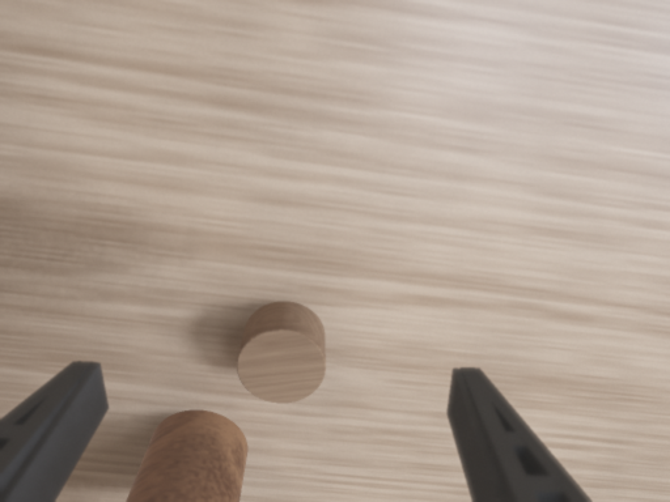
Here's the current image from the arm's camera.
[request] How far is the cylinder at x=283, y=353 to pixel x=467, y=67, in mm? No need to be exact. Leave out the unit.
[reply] 111
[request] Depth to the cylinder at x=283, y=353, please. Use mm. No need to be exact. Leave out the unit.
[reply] 179
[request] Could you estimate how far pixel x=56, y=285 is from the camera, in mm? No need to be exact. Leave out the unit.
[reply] 188
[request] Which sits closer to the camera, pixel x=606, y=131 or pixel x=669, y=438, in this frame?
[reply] pixel x=606, y=131
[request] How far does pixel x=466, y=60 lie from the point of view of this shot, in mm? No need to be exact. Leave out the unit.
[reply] 162
